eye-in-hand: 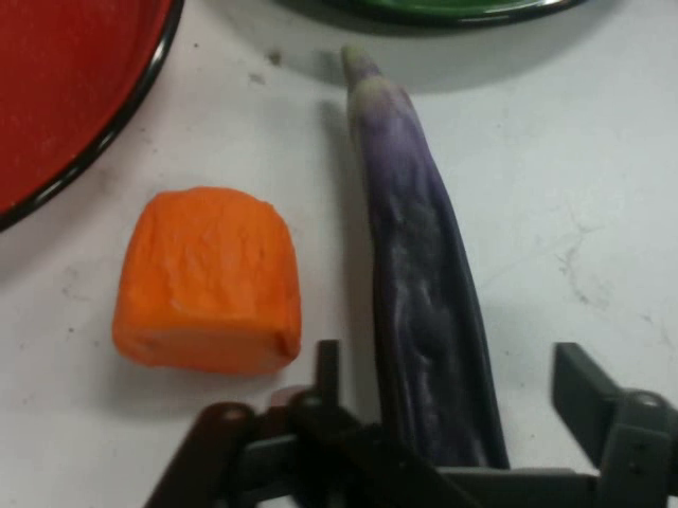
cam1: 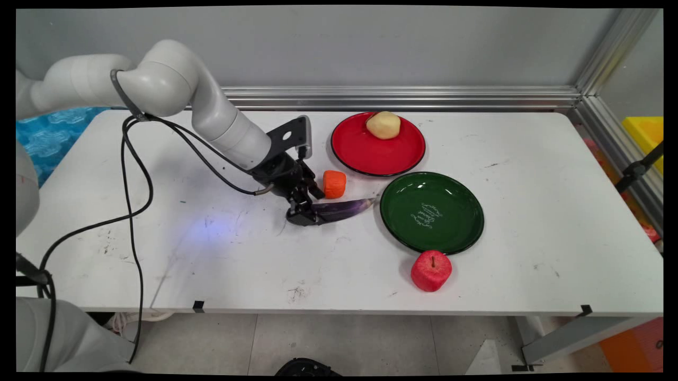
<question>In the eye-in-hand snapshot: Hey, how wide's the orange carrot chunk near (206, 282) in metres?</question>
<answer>0.055</answer>
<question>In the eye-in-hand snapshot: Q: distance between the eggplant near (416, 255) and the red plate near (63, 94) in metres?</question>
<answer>0.159</answer>
